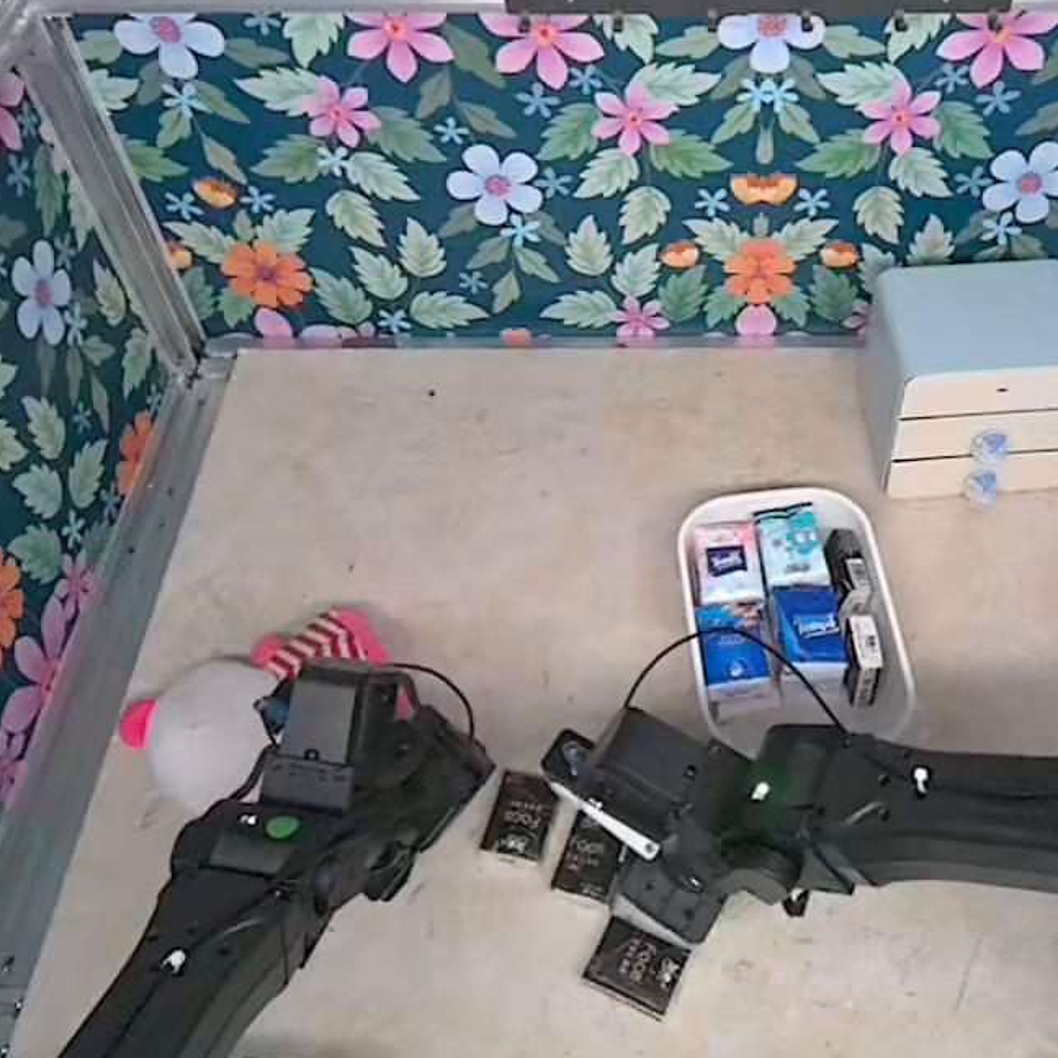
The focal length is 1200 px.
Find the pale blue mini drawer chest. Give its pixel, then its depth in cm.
(981, 385), 99.4 cm
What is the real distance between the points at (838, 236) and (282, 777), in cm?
73.1
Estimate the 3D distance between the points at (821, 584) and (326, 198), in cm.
59.1
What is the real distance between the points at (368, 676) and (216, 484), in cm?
53.3
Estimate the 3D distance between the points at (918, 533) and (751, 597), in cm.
19.8
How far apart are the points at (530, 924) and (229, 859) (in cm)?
33.4
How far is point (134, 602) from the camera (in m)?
1.064
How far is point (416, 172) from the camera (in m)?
1.102
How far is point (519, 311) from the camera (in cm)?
123.4
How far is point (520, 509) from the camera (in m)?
1.109
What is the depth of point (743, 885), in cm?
62.8
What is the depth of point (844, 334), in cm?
126.2
